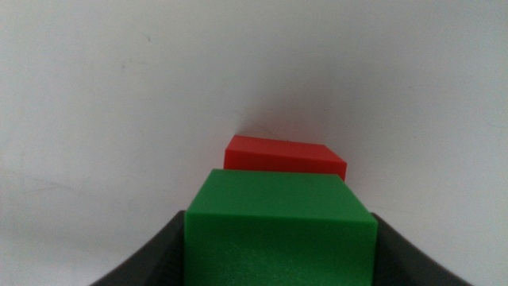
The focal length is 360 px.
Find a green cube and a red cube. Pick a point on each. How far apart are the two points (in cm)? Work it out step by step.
Green cube: pixel (279, 230), depth ≈ 9.6 cm
Red cube: pixel (286, 155), depth ≈ 15.9 cm
Gap in the image plane ≈ 1.9 cm
Depth gap = 15.9 - 9.6 = 6.3 cm
Total distance = √(gap in the image plane² + depth gap²) = √(1.9² + 6.3²) = 6.6 cm
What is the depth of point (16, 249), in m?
0.20
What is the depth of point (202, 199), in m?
0.11
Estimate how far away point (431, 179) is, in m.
0.20
